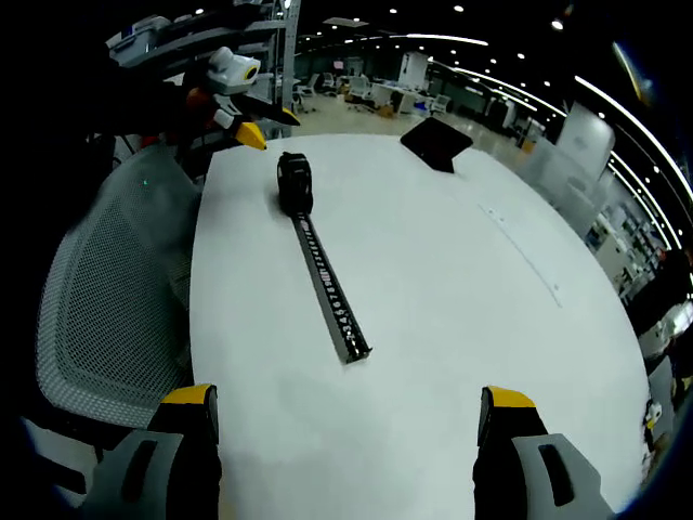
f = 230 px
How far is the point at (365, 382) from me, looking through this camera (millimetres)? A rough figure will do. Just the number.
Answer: 203
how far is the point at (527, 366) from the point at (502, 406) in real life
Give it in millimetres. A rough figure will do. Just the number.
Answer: 242
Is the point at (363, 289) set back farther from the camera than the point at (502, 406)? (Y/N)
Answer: Y
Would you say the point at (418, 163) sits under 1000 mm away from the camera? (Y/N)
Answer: Y
